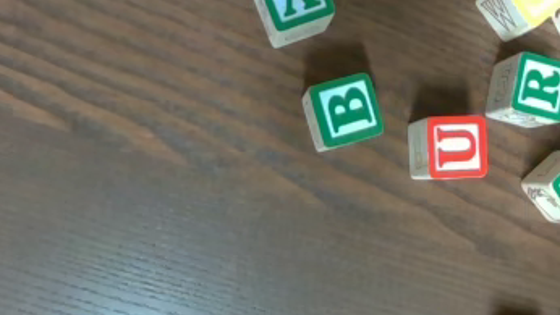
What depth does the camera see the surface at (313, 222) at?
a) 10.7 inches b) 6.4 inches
a)

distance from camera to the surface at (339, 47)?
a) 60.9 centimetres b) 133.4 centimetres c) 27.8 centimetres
c)

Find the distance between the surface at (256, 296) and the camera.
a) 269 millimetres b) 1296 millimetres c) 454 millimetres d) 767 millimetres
a)

